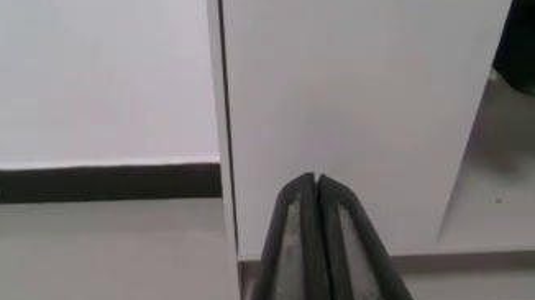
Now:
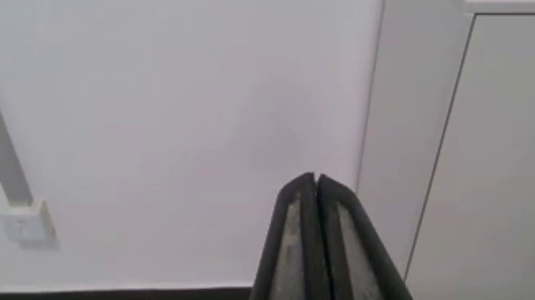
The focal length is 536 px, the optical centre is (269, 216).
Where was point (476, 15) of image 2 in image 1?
out of view
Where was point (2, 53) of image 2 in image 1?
out of view
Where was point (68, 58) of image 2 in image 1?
out of view
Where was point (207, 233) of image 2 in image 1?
[38, 86]
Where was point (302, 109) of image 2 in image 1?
out of view
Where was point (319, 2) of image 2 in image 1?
out of view
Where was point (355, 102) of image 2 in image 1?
out of view
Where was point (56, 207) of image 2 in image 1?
out of view
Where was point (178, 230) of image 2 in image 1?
out of view
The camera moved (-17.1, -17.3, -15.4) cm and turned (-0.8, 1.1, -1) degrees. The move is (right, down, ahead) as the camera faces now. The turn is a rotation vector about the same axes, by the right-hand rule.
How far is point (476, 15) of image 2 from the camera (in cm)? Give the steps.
In image 1: out of view, so can't triangulate
Estimated depth ~ 32.5 cm
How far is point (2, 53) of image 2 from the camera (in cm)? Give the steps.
In image 1: out of view, so can't triangulate
Estimated depth ~ 53.6 cm
